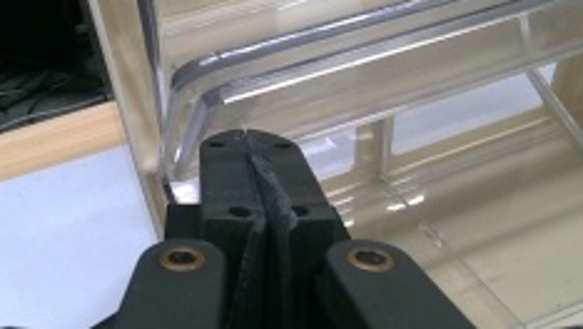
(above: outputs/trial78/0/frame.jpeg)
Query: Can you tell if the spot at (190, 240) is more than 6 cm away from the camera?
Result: yes
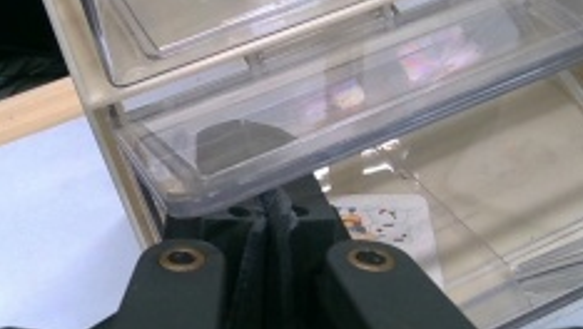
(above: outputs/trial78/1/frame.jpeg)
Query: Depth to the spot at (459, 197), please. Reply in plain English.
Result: About 26.8 cm from the camera.
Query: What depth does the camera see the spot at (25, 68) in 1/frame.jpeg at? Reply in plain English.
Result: I'd estimate 146.9 cm.
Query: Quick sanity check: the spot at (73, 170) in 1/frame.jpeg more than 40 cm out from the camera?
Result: no
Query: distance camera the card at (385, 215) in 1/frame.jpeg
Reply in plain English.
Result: It's 26.0 cm away.
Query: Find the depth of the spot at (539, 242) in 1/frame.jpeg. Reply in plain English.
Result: The depth is 24.8 cm.
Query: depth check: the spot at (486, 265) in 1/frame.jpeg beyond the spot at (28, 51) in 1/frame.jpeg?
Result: no
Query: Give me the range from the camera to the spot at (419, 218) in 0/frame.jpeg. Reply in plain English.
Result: 29.5 cm or so.
